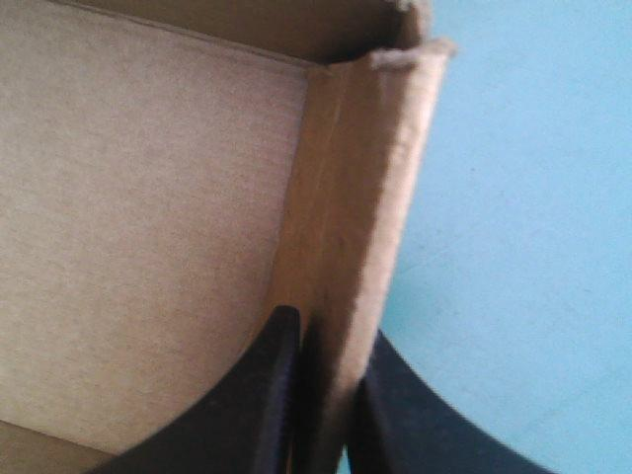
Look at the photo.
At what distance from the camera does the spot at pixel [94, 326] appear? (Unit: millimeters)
The depth is 178 mm.

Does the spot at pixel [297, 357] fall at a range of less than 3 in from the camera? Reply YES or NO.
NO

